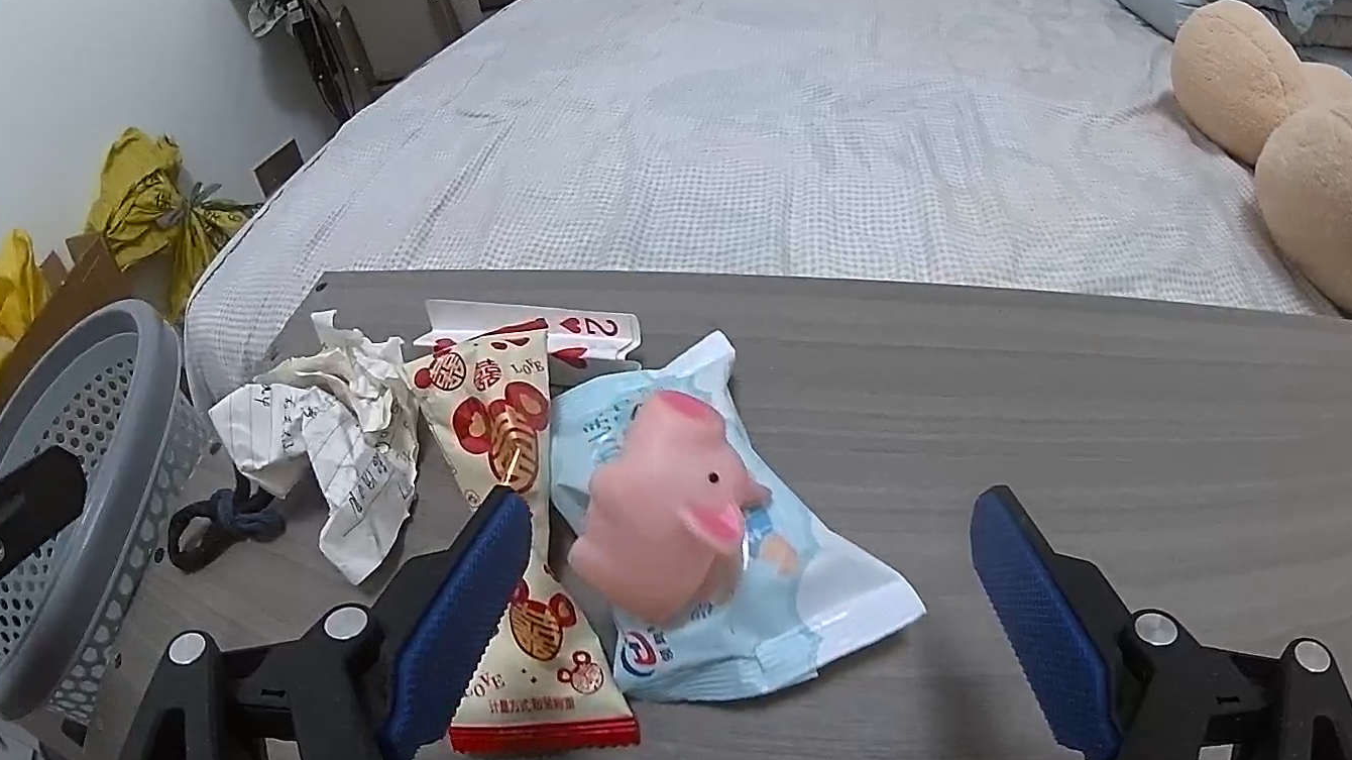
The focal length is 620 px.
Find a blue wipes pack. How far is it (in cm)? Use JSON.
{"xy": [803, 601], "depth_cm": 13.3}
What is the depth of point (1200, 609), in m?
0.136
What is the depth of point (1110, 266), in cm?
39.1
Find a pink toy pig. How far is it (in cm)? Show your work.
Position in the image: (663, 532)
Edge pixels: (590, 478), (743, 537)
Span in the image = √((743 − 590)² + (537 − 478)²) = 164 px
Physical span ≈ 3.2 cm
Distance from the camera = focal length × physical span ÷ span in the image = 620 × 3.2 ÷ 164 = 12.1 cm
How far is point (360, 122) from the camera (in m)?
0.667
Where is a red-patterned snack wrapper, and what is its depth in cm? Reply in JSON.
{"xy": [540, 691], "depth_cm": 12.7}
